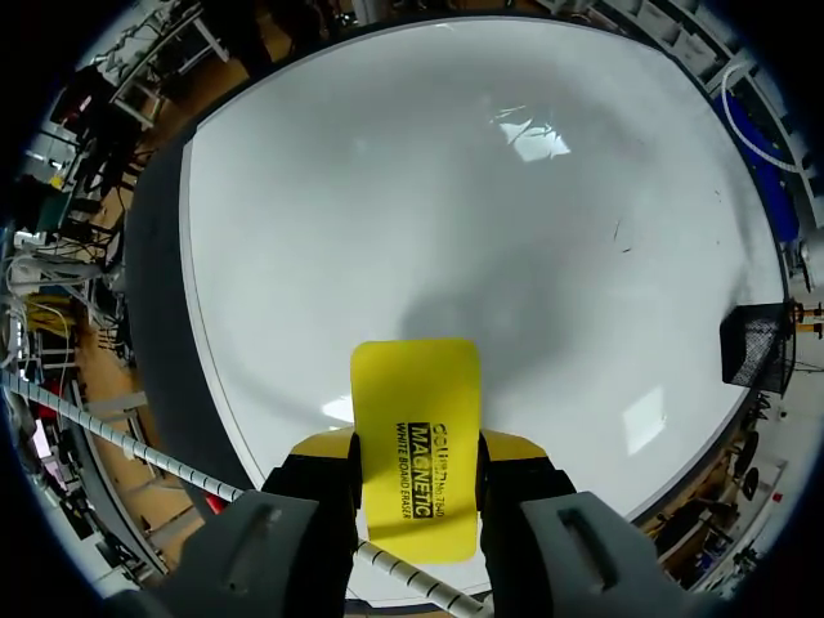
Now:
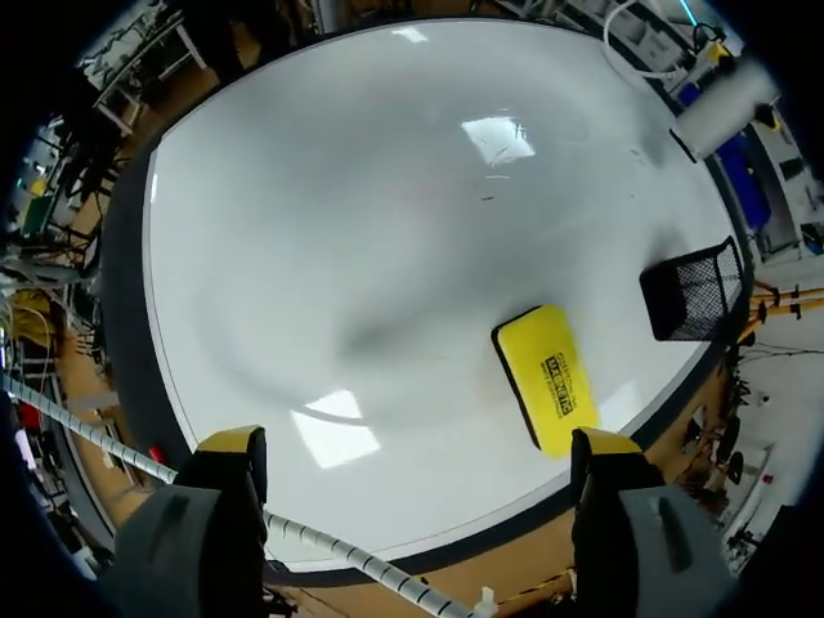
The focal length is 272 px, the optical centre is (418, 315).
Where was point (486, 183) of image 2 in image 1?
[624, 233]
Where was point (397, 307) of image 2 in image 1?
[549, 371]
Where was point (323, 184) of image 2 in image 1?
[459, 213]
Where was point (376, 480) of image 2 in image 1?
hidden
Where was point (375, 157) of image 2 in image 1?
[517, 186]
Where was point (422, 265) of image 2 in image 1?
[575, 326]
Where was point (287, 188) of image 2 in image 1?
[407, 211]
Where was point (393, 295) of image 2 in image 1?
[546, 358]
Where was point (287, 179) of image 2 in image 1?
[405, 198]
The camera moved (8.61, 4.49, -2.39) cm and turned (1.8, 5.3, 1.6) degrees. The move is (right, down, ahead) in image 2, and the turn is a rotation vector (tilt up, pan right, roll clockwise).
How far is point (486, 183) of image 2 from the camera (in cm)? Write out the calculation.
Match in image 1: (624, 233)
Lens distortion: too large to triangulate
Estimated depth ≈ 19.7 cm
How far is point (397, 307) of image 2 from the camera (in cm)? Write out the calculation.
Match in image 1: (549, 371)
Lens distortion: too large to triangulate
Estimated depth ≈ 18.9 cm
